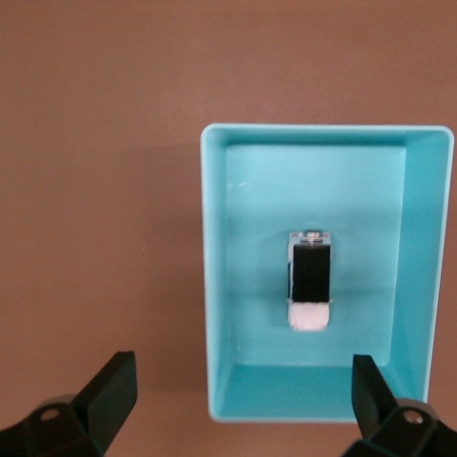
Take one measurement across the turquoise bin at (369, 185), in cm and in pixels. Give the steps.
Physical span ≈ 23.6 cm
Edge pixels: (205, 272), (439, 272)
Span in pixels = 439 − 205 = 234 px
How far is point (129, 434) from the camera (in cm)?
52.7
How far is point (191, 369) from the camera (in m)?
0.51
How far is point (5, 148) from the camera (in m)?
0.45
